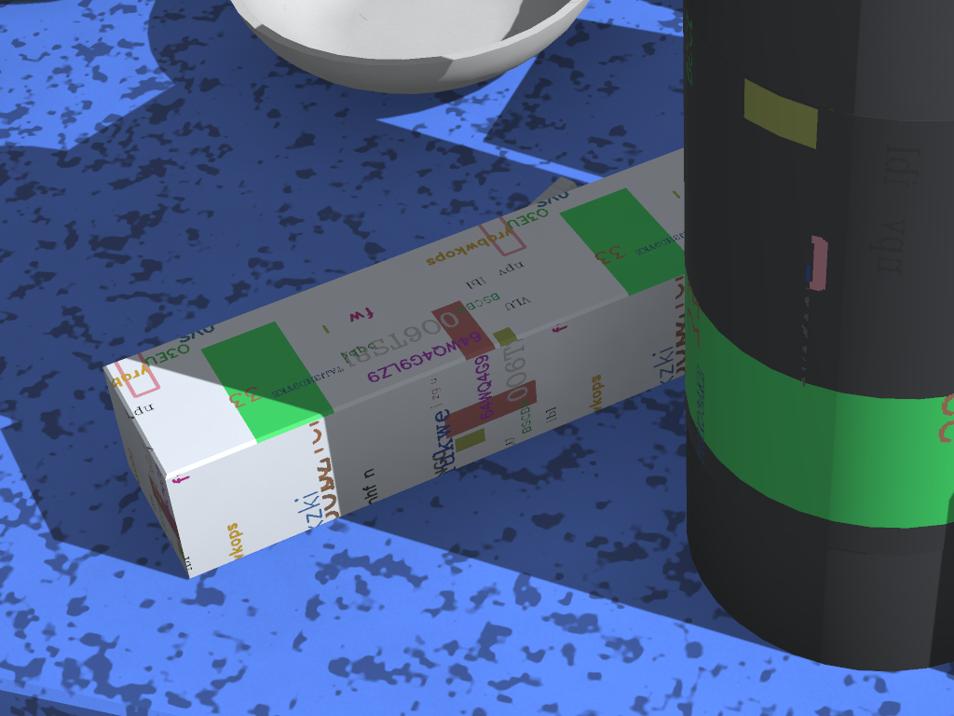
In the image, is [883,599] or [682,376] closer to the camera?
[883,599]

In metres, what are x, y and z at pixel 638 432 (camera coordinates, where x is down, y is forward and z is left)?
(0.019, 0.543, -0.041)

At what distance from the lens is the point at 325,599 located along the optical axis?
0.510 m

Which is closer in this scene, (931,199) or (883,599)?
(931,199)

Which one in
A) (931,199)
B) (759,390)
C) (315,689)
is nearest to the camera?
(931,199)

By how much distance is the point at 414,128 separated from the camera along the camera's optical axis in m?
0.643

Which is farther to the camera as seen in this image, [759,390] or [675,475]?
[675,475]

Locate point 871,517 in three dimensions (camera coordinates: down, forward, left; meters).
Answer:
(0.034, 0.449, -0.083)

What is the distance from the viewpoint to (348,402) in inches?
19.95

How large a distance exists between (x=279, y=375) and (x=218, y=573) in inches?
1.99

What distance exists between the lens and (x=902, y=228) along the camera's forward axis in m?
0.394

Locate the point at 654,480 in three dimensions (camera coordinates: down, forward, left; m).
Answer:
(0.030, 0.531, -0.044)

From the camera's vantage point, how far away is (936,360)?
0.417 meters

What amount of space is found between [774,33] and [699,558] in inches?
6.42

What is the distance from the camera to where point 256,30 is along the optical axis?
0.633m

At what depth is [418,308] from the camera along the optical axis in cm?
52.9

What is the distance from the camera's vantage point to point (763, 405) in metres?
0.442

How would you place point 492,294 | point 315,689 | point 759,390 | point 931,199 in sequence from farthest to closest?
point 492,294 → point 315,689 → point 759,390 → point 931,199

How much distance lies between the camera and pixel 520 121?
25.26 inches

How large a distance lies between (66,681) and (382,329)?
0.113 meters

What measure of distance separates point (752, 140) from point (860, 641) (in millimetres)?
134

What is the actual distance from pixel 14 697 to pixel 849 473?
0.202 metres

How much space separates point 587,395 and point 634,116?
128 millimetres
